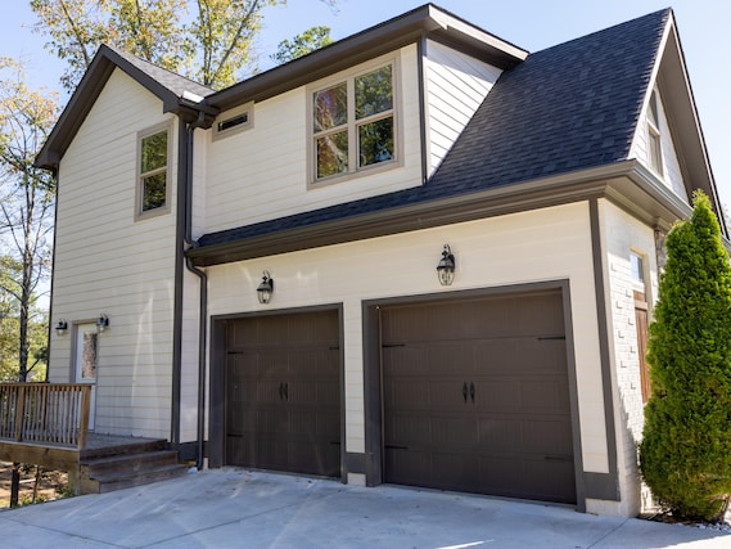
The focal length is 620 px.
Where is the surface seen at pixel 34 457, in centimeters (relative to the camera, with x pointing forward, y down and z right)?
(791, 237, -431)

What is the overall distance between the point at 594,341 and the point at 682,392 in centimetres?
84

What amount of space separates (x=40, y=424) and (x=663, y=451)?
7.31 meters

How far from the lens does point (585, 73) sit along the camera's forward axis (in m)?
7.89

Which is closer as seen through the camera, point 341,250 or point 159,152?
point 341,250

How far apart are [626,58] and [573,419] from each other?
4.67 meters

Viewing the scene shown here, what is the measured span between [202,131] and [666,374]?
7189mm

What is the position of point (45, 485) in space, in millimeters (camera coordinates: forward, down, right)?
(15549, 5378, -8165)

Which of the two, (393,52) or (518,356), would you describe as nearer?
(518,356)

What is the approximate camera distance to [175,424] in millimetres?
8391

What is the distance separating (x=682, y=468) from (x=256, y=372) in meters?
5.17

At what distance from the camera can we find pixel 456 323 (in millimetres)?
6694

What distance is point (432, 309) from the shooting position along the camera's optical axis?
6891 mm

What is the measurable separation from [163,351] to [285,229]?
2767mm

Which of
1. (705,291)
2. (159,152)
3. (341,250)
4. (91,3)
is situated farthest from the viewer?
(91,3)

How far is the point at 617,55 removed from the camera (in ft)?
26.1

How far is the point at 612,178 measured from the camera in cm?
550

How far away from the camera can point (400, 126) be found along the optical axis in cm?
732

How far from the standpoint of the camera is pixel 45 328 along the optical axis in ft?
114

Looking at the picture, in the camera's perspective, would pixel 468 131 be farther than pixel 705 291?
Yes

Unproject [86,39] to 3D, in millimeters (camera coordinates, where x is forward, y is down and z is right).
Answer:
(17978, -6926, -8213)

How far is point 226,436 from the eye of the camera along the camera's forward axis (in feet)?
28.1

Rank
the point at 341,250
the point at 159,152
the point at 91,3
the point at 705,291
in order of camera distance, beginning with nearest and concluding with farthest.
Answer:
the point at 705,291, the point at 341,250, the point at 159,152, the point at 91,3
